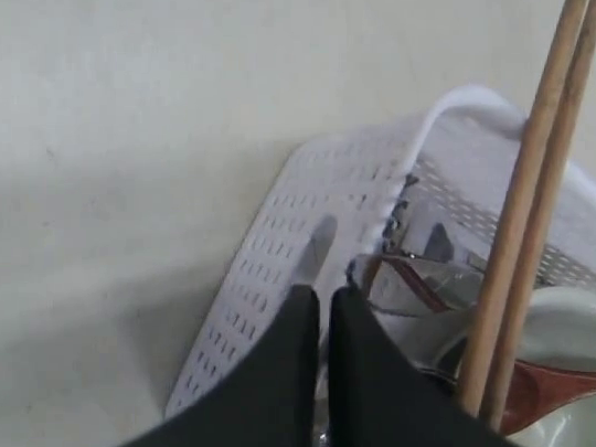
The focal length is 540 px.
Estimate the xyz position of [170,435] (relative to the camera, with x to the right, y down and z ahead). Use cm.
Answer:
(-1.4, 2.4, 6.3)

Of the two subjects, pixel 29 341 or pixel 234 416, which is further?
pixel 29 341

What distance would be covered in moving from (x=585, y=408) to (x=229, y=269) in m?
0.185

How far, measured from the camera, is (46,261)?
0.188 metres

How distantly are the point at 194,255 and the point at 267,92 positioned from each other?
7.2 centimetres

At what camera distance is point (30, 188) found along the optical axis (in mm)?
183

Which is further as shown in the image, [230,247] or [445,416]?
[230,247]

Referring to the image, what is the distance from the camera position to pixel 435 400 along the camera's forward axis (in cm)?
7.5

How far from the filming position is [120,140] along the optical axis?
0.639 feet

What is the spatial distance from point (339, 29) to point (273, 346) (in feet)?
0.584

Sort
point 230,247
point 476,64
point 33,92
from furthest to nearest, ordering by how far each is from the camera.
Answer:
point 476,64
point 230,247
point 33,92

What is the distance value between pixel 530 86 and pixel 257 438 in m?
0.281

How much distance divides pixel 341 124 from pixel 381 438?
18.7 centimetres

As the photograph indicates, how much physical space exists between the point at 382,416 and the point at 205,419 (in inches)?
0.85

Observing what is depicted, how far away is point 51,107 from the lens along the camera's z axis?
7.22 inches

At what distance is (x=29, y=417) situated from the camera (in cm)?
19.1

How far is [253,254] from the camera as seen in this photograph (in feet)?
0.669

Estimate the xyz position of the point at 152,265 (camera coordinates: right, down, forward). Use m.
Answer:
(-0.054, 0.015, 0.205)

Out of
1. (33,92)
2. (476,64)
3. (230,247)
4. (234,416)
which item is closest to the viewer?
(234,416)

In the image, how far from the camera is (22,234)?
0.603ft

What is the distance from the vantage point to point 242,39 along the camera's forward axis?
21.2 cm

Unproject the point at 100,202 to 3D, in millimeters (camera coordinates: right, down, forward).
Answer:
(-69, -8, 194)

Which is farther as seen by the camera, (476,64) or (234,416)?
(476,64)
